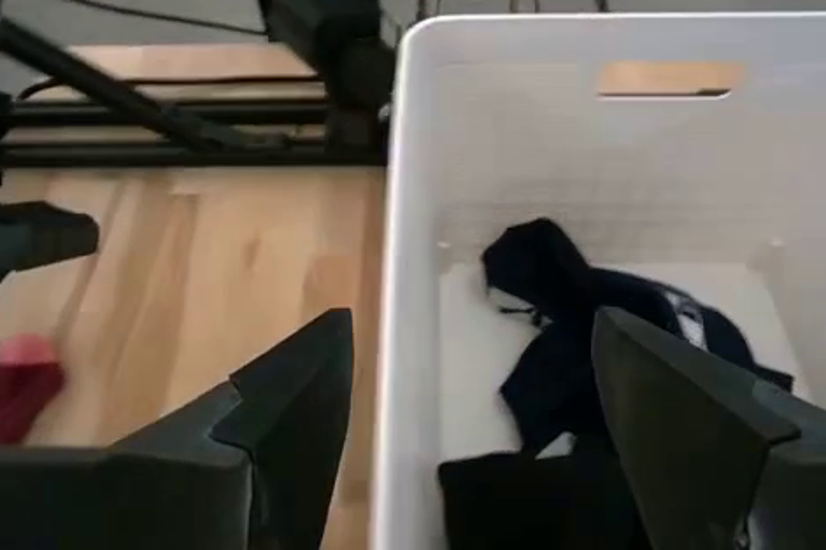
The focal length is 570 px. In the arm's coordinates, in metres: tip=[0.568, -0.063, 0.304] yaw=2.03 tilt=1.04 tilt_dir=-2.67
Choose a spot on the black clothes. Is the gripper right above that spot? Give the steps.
Black clothes: pixel (553, 379)
Spot straight below the gripper: below the image
Error right in the image ≈ 0.072 m
Error up in the image ≈ 0.104 m
Image right, in the arm's axes = (cos(yaw), sin(yaw)) = (cos(2.03), sin(2.03)) = (-0.443, 0.896)
Image up, in the arm's axes = (-sin(yaw), cos(yaw)) = (-0.896, -0.443)
Move = error right × image right + error up × image up = 0.072 × (-0.443, 0.896) + 0.104 × (-0.896, -0.443) = (-0.125, 0.018) m
New position = tip + move = (0.568, -0.063) + (-0.125, 0.018) = (0.443, -0.045) m
Length of the move = √((-0.125)² + 0.018²) = 0.126 m
Lined up (within 0.02 m)? 0.126 ≥ 0.02, so no
